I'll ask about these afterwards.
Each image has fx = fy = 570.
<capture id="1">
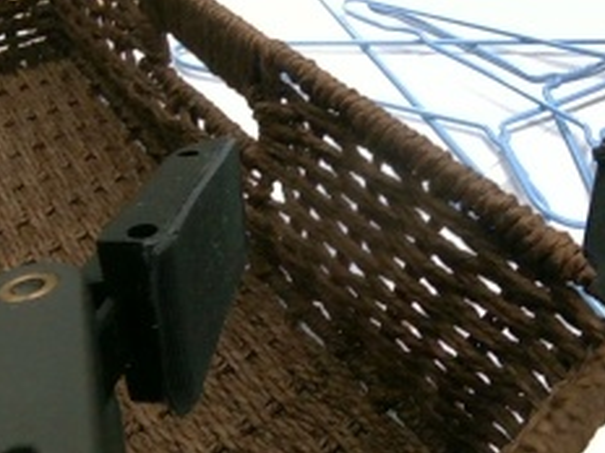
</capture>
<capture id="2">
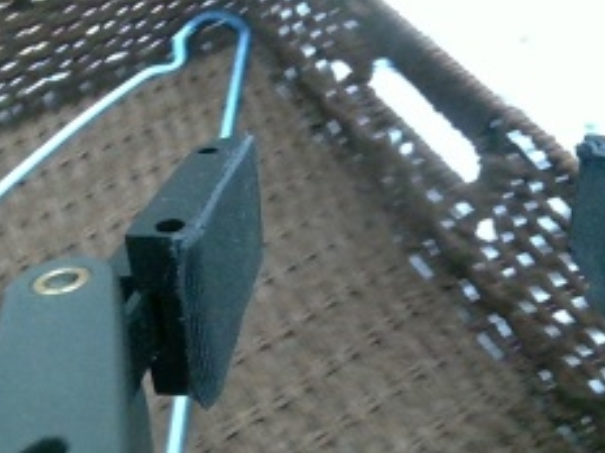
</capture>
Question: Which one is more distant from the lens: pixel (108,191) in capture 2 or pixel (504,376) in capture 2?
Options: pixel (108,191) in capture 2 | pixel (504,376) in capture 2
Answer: pixel (108,191) in capture 2

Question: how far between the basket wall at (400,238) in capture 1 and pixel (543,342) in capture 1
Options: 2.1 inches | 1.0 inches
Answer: 2.1 inches

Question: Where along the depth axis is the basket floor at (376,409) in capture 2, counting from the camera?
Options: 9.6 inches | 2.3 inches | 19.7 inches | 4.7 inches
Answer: 9.6 inches

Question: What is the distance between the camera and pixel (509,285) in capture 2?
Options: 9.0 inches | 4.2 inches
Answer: 9.0 inches

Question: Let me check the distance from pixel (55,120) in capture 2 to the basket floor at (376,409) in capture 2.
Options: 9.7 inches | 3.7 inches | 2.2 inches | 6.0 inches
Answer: 9.7 inches

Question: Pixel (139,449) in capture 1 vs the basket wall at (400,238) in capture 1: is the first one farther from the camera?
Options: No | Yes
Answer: Yes

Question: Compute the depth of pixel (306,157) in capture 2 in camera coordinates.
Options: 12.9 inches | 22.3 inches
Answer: 12.9 inches

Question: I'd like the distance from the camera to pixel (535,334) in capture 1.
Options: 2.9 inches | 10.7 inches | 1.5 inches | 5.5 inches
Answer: 5.5 inches

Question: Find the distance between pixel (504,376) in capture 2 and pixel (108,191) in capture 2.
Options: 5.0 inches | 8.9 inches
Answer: 8.9 inches

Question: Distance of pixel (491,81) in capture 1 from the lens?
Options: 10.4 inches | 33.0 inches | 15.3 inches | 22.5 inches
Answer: 15.3 inches

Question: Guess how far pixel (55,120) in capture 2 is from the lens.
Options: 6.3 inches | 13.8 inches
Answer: 13.8 inches

